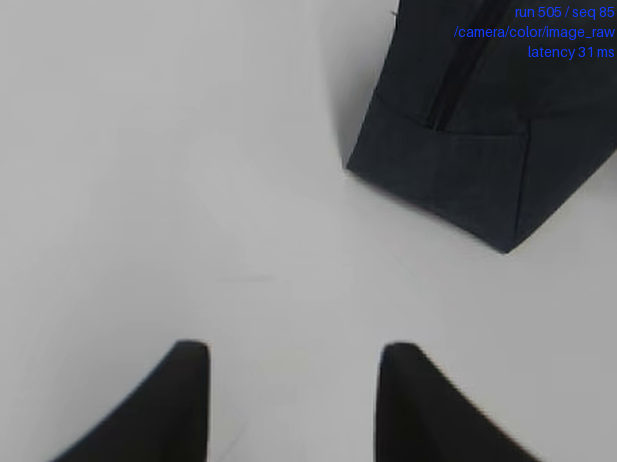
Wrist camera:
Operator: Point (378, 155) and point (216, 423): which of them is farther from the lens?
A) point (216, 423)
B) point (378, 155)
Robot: B
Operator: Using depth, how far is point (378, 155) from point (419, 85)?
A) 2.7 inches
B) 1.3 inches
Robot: A
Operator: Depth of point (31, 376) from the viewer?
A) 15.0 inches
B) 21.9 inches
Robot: A
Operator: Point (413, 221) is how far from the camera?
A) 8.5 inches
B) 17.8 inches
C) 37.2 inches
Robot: B
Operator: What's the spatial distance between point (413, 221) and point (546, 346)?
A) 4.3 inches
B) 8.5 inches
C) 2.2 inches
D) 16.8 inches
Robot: A
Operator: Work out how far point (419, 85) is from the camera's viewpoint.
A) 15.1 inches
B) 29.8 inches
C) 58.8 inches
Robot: A
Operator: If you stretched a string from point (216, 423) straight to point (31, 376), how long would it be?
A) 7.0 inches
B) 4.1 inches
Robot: B
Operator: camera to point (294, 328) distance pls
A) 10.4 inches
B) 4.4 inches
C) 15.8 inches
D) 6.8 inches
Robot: C
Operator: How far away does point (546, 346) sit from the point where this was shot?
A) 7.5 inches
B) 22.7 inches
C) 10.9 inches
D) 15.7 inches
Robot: D
